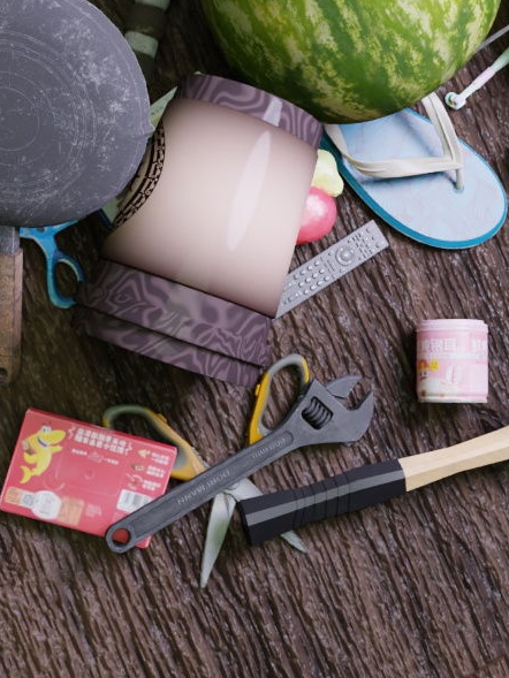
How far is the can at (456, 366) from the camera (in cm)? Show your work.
Edges: (452, 318), (452, 403)
True size parallel to the image plane ≈ 7.9 cm
Apparent size = 403 - 318 = 85 px
Focal length ≈ 1060 px
Depth = focal length * true size / apparent size = 1060 * 7.9 / 85 = 98.5 cm
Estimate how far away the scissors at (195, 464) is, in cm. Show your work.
Edges: (101, 424), (308, 363)
True size parallel to the image plane ≈ 19.5 cm
Apparent size = sqrt((308 - 101)^2 + (424 - 363)^2) = 216 px
Depth = focal length * true size / apparent size = 1060 * 19.5 / 216 = 95.7 cm
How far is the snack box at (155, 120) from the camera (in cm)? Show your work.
Edges: (170, 88), (104, 222)
True size parallel to the image plane ≈ 13.4 cm
Apparent size = sqrt((170 - 104)^2 + (222 - 88)^2) = 149 px
Depth = focal length * true size / apparent size = 1060 * 13.4 / 149 = 95.3 cm
